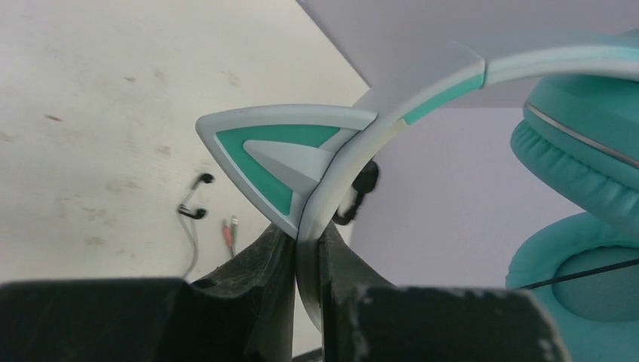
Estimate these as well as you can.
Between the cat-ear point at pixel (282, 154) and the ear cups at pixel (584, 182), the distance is 95 mm.
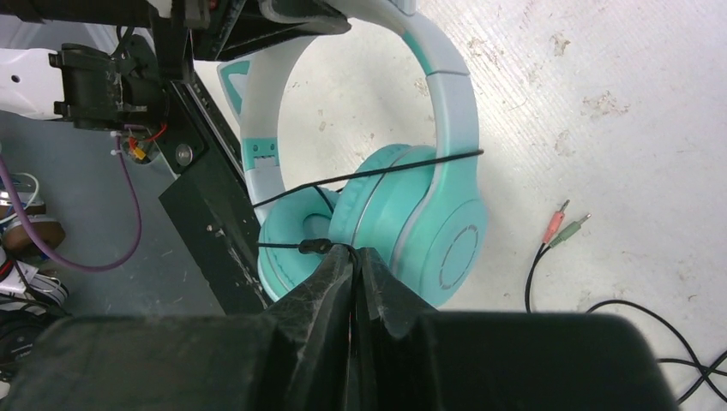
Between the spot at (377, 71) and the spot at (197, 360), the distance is 412 mm.
